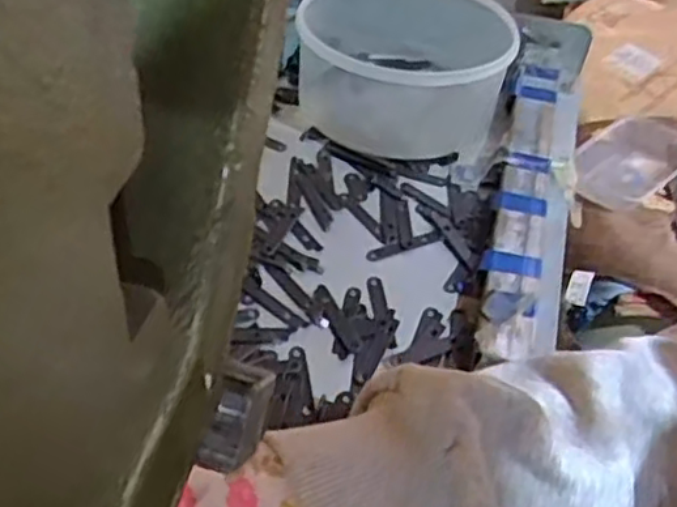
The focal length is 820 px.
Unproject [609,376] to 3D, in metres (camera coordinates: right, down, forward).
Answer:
(0.102, 0.047, 0.313)

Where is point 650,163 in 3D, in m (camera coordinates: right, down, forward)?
(0.398, -0.114, 1.076)

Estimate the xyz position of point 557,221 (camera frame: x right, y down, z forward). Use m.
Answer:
(0.134, -0.019, 0.514)

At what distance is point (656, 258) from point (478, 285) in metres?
0.566

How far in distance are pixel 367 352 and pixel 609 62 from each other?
5.656ft

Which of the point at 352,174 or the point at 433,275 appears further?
the point at 352,174

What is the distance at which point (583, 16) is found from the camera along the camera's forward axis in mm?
2215

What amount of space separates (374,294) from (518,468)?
19.5 cm

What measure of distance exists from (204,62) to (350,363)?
29.7 cm

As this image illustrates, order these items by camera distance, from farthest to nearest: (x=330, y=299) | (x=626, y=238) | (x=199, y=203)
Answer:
(x=626, y=238) → (x=330, y=299) → (x=199, y=203)

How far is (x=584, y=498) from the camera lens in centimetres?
27.7

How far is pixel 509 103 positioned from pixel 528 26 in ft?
0.295

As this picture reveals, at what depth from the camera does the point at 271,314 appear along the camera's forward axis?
45.1 cm

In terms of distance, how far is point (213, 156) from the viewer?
0.150 metres

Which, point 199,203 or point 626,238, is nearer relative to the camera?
point 199,203

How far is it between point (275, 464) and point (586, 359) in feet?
0.433

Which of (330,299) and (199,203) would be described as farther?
(330,299)

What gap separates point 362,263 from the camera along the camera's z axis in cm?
48.9

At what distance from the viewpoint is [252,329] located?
439mm

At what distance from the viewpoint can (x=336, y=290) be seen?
0.469 m

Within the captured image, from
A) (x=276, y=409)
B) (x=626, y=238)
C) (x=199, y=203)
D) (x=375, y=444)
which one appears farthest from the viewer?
(x=626, y=238)

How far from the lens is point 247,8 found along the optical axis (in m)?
0.146

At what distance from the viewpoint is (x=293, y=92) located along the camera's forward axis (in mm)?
611
